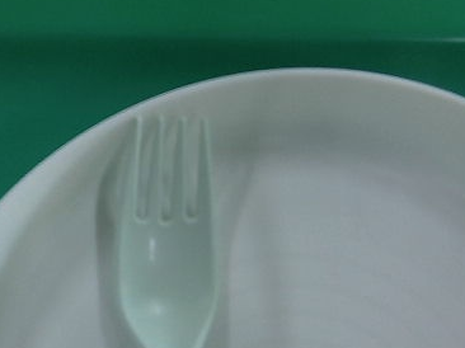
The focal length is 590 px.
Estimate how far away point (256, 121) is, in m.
0.14
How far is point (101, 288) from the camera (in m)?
0.14
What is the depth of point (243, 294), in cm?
13.9
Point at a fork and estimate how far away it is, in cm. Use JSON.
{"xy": [168, 278], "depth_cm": 13.8}
